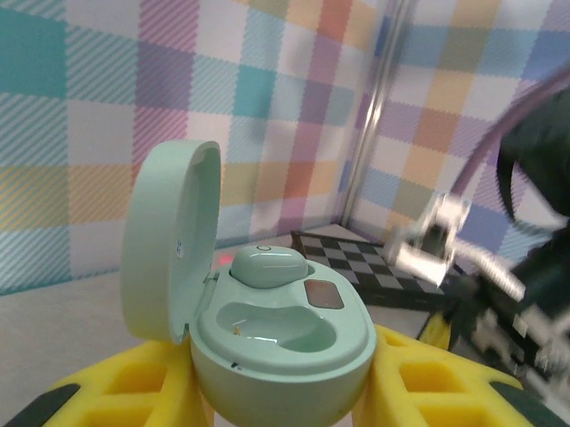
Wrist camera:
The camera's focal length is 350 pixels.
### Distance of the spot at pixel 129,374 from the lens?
2.6 in

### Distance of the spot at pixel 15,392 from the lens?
13.2 in

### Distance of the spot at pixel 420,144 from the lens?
33.2 in

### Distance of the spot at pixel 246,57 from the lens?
23.7 in

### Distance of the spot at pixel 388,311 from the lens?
23.4 in

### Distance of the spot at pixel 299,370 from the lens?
2.2 in

